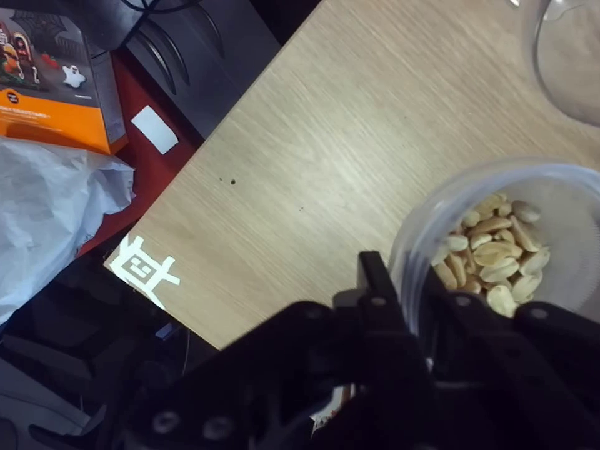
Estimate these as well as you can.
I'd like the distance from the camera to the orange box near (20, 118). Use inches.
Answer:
29.5 inches.
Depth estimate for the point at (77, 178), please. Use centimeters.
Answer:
72.3 centimeters.
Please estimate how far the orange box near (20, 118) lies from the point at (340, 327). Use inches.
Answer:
31.5 inches.
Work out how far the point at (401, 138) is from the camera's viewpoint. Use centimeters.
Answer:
44.1 centimeters.
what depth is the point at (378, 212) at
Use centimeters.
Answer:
52.2 centimeters.
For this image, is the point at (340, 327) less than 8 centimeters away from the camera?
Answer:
No.
